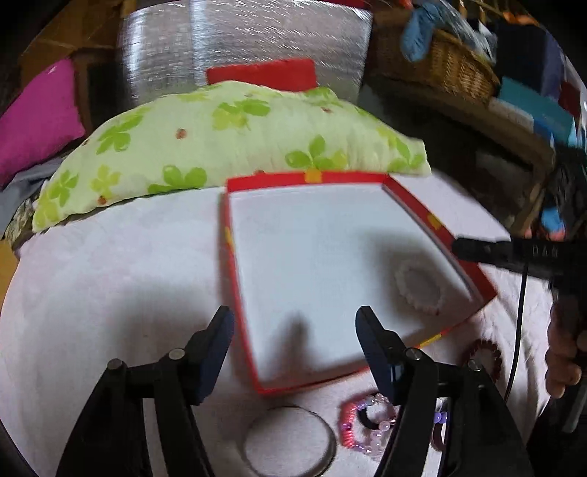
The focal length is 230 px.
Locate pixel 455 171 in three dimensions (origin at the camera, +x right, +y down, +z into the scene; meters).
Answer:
(0.673, -0.334, 0.712)

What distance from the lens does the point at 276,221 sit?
0.861 feet

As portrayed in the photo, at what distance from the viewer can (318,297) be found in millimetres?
190

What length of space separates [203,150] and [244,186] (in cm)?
9.2

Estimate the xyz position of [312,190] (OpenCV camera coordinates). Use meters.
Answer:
(0.027, -0.089, 0.320)

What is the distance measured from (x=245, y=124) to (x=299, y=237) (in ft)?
0.702

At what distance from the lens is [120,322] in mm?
154

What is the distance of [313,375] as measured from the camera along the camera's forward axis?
14.2cm

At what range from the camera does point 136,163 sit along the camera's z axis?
0.266 m

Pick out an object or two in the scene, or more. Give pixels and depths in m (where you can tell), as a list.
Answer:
- blanket (110, 275): 0.188 m
- red tray (242, 290)

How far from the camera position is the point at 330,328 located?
0.555 feet

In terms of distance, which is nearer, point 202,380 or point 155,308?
point 202,380

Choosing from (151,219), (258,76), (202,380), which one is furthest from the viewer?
(258,76)

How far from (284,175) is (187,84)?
0.738 metres

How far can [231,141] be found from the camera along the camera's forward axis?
0.307m

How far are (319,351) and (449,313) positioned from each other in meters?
0.143

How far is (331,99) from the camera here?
22.05 inches
